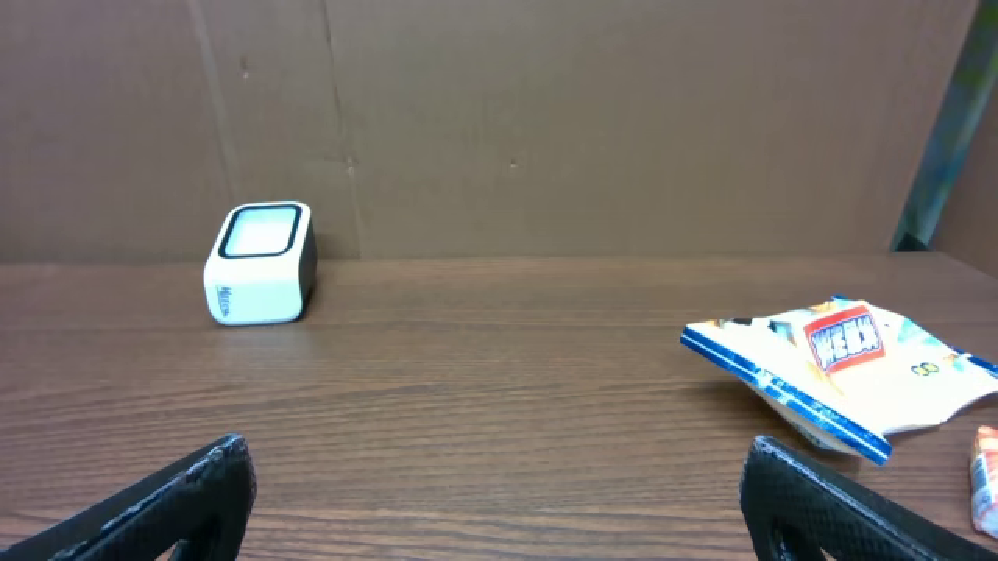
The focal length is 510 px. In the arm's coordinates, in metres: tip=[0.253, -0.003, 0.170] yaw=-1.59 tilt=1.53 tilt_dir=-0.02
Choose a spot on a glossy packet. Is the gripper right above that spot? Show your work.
Glossy packet: pixel (861, 379)
Spot straight below the gripper: below the picture
Gap right in the picture ≈ 0.261 m
Gap up in the picture ≈ 0.226 m
Picture right, in the arm's axes = (cos(yaw), sin(yaw)) = (cos(-1.59), sin(-1.59)) = (-0.019, -1.000)
Picture up, in the arm's axes = (-sin(yaw), cos(yaw)) = (1.000, -0.019)
Move = gap right × picture right + gap up × picture up = 0.261 × (-0.019, -1.000) + 0.226 × (1.000, -0.019) = (0.221, -0.265) m
Target = tip + move = (0.253, -0.003) + (0.221, -0.265) = (0.474, -0.268) m
Length of the move = √(0.221² + (-0.265)²) = 0.345 m
Lined up (within 0.02 m)? 0.345 ≥ 0.02, so no
